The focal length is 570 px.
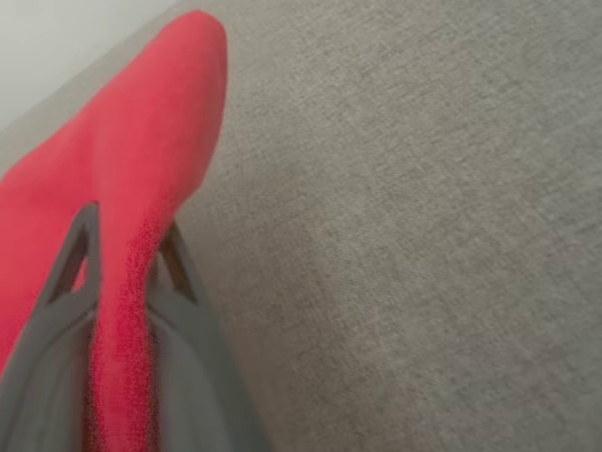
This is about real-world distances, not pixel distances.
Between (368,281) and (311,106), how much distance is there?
66 millimetres

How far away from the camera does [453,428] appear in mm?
133

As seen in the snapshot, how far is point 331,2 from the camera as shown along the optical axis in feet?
0.71

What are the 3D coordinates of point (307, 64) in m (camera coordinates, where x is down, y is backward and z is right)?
(-0.057, -0.202, 0.003)

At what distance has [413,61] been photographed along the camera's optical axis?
0.18m

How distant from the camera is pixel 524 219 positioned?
0.495 feet

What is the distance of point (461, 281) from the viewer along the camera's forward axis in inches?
5.79

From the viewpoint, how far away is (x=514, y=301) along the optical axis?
0.14 metres

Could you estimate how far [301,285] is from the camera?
6.20 inches

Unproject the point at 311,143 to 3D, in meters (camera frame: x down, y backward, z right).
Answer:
(-0.026, -0.182, 0.003)

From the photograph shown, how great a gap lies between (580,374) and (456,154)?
5.8 cm

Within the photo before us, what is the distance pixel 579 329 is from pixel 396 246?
0.133 ft

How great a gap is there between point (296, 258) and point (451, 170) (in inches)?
1.81

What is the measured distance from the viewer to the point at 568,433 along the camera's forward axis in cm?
13.0

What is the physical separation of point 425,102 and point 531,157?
3.2 centimetres

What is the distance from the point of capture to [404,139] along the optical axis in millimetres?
171

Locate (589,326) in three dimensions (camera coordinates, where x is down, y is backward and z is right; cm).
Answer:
(2.0, -13.7, 5.7)
